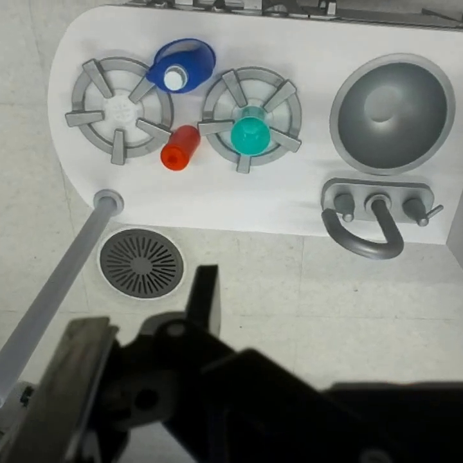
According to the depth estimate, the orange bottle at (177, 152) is 550 millimetres from the camera.
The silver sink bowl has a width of 160 millimetres.
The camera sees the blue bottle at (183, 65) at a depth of 497 millimetres.
